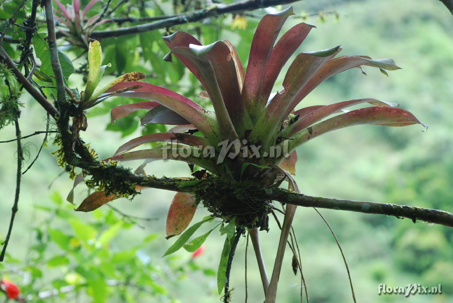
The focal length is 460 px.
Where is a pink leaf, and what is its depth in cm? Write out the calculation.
Location: (357, 120)
Opposite edges: (290, 140), (414, 115)
Size in the image = sqrt((414 - 290)^2 + (140 - 115)^2) = 126 px
Physical size: about 22.5 cm
Distance from the camera = focal length * physical size / size in the image = 460 * 22.5 / 126 = 82.1 cm
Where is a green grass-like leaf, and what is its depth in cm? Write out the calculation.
Location: (223, 265)
Opposite edges: (218, 294), (227, 237)
Size in the image = sqrt((227 - 218)^2 + (294 - 237)^2) = 58 px
Physical size: about 10.9 cm
Distance from the camera = focal length * physical size / size in the image = 460 * 10.9 / 58 = 86.4 cm
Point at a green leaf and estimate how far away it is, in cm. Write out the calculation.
Location: (93, 68)
Opposite edges: (88, 99), (97, 40)
Size in the image = sqrt((97 - 88)^2 + (99 - 40)^2) = 60 px
Physical size: about 9.9 cm
Distance from the camera = focal length * physical size / size in the image = 460 * 9.9 / 60 = 75.9 cm
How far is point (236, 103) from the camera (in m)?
0.818
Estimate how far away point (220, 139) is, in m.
0.818
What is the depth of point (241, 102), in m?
0.821
